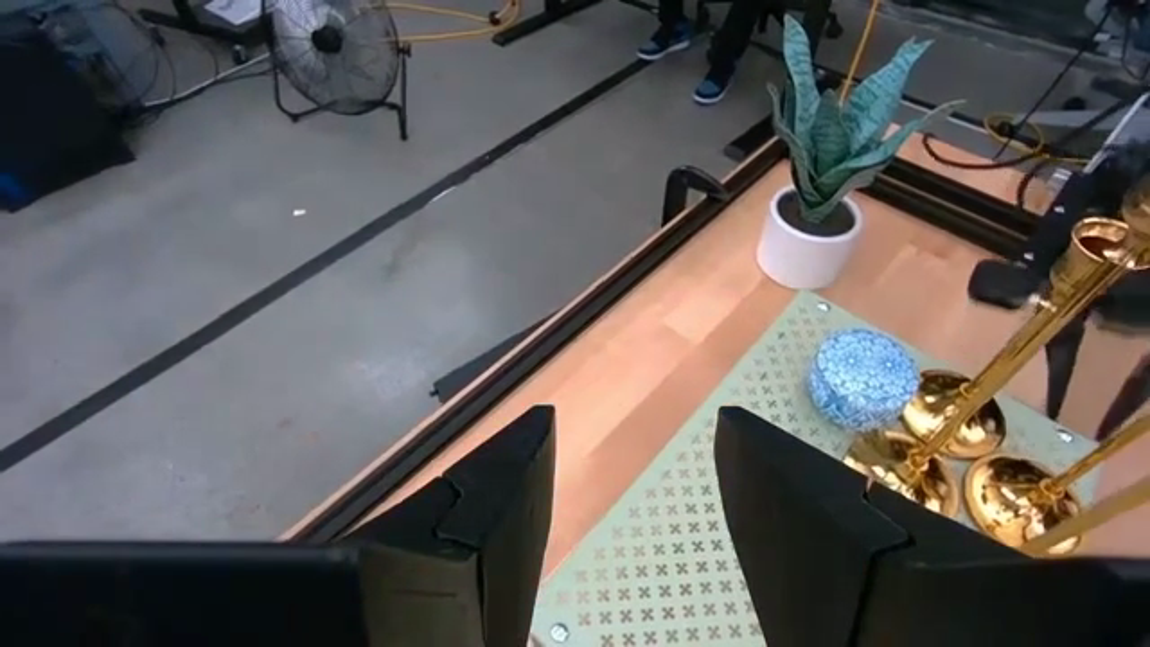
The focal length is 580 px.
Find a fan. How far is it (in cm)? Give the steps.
Pixel: (336, 51)
Endpoints: (274, 70), (405, 70)
Span in pixels = 405 - 274 = 131 px
True span ~ 48.4 cm
Distance = focal length * true span / span in pixels = 580 * 48.4 / 131 = 214.3 cm
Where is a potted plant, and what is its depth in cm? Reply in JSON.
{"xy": [832, 126], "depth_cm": 54.4}
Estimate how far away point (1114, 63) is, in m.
2.547
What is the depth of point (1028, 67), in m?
2.643
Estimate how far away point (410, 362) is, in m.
1.655
